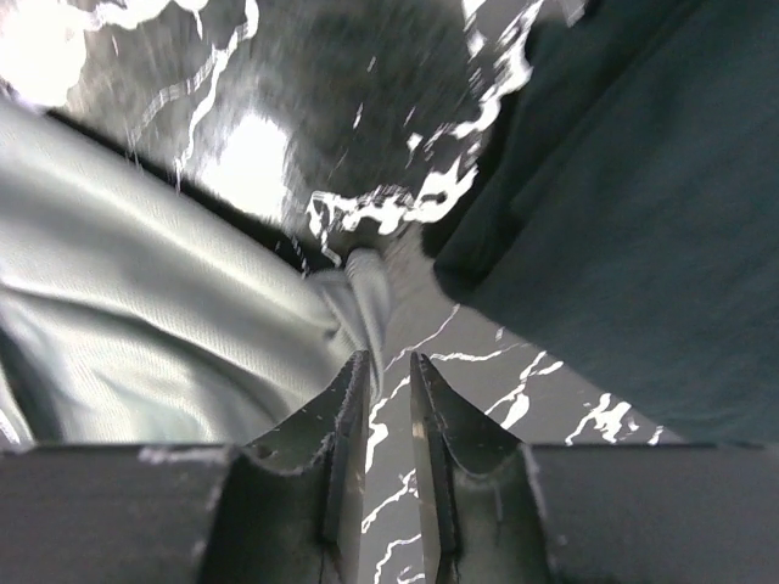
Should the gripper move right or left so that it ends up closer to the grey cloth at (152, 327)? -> left
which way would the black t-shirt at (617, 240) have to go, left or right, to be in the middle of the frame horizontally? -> left
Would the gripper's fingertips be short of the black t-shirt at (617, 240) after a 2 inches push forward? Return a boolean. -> False
